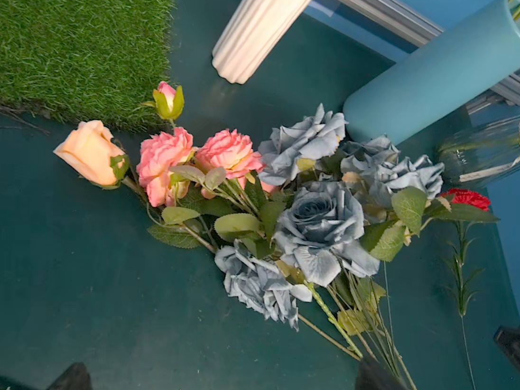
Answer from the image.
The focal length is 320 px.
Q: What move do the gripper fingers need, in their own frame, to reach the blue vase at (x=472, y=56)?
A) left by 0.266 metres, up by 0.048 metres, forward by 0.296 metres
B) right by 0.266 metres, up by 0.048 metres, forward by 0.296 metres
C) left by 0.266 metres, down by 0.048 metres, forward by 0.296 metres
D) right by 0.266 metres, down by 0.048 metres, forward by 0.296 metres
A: B
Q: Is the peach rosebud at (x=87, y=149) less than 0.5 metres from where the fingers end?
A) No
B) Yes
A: B
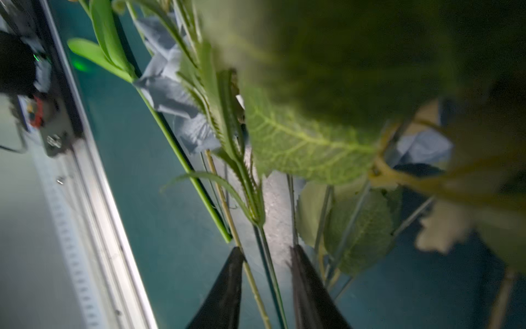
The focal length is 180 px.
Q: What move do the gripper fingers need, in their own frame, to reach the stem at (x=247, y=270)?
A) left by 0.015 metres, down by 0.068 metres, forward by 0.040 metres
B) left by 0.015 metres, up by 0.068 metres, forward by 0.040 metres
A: A
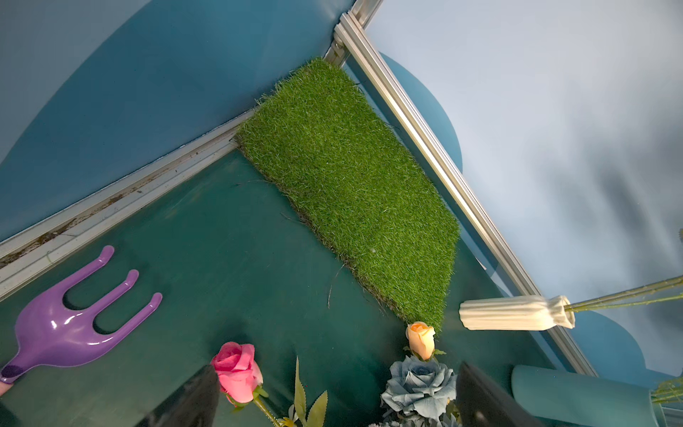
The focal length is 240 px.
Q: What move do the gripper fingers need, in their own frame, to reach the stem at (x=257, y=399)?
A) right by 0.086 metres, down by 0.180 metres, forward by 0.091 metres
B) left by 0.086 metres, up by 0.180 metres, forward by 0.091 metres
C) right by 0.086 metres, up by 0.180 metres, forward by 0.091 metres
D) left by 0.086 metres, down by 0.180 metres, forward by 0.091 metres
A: D
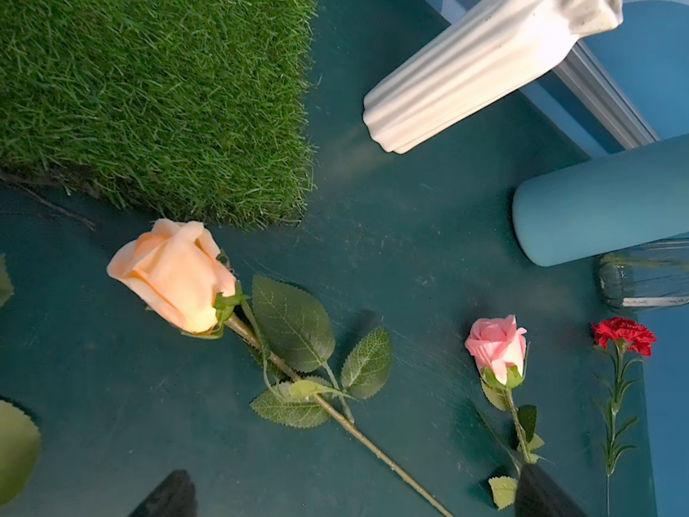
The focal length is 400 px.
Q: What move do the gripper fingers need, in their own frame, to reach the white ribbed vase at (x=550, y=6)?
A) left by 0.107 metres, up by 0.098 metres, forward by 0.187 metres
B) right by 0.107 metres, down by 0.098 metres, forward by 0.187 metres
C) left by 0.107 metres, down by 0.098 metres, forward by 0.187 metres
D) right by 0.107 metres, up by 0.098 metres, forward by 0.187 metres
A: D
